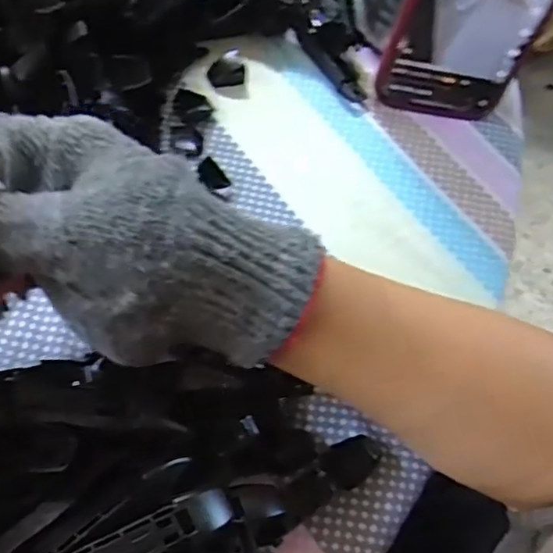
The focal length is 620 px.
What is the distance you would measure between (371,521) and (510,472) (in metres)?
0.060

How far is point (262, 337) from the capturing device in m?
0.227

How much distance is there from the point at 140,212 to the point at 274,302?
5.7 centimetres

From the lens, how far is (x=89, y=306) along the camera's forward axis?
0.667ft

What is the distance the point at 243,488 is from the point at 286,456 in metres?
0.026

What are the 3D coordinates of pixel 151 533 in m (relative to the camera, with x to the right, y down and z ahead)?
(-0.042, 0.086, 0.196)

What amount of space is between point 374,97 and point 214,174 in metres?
0.126

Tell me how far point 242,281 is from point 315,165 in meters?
0.174

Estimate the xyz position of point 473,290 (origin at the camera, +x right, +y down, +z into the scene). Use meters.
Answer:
(0.099, 0.010, 0.360)

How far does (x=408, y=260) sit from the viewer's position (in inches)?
13.88

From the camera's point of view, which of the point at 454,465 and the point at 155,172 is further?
the point at 454,465

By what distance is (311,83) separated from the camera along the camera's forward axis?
1.352ft

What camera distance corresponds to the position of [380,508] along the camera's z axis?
283mm

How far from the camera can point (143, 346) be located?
0.224 meters

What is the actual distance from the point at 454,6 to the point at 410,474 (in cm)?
25.4

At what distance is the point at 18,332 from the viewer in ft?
0.902

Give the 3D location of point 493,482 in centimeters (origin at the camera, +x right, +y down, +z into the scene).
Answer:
(8.9, 9.0, 28.5)

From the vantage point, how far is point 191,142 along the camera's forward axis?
0.356m

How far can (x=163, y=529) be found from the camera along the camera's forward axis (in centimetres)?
19.8
